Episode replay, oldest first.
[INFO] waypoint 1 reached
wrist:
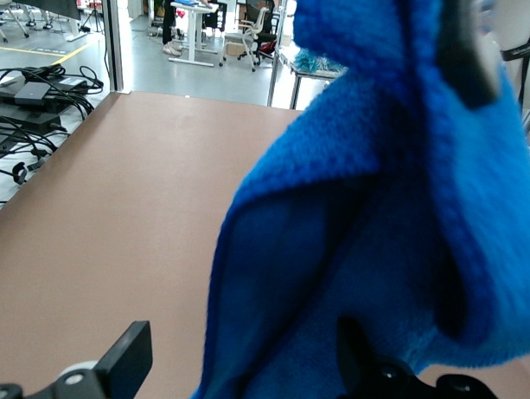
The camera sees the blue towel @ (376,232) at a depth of twelve centimetres.
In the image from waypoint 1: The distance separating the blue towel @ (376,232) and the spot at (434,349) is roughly five centimetres.
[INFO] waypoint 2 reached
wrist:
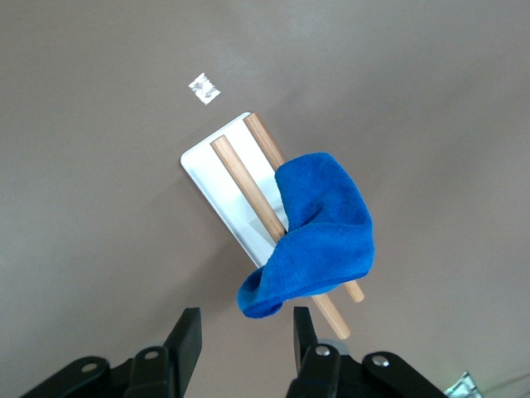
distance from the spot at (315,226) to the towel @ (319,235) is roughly one centimetre
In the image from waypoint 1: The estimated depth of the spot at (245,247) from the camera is thirteen centimetres.
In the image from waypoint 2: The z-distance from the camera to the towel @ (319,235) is twenty-five centimetres.
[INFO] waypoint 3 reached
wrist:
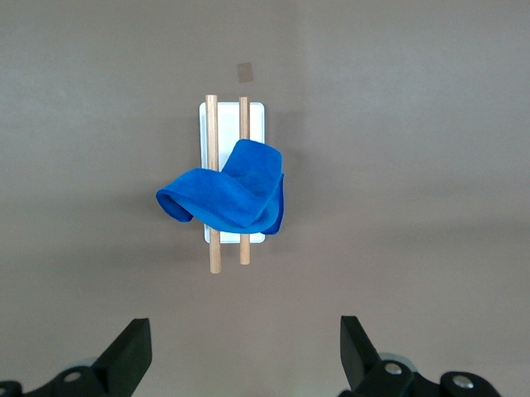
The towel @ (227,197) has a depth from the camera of thirty-eight centimetres.
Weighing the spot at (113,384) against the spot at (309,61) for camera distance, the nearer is the spot at (113,384).
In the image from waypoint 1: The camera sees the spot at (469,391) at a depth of nine centimetres.
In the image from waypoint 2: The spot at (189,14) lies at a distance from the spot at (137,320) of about thirty-seven centimetres.
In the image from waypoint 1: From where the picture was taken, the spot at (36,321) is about forty-six centimetres away.
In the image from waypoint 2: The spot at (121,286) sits thirty-nine centimetres from the camera.
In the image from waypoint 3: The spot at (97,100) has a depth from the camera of fifty-two centimetres.
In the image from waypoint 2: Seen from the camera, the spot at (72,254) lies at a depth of thirty-seven centimetres.
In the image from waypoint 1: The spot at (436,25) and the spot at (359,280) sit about nine centimetres from each other.
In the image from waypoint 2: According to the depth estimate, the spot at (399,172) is forty-eight centimetres from the camera.
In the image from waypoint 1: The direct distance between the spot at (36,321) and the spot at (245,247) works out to forty-eight centimetres.
